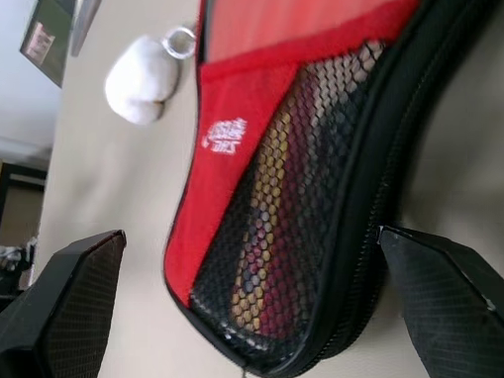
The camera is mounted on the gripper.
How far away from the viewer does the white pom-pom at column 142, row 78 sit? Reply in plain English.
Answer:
Depth: 0.268 m.
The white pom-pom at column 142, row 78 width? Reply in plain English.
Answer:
Looks like 0.044 m.
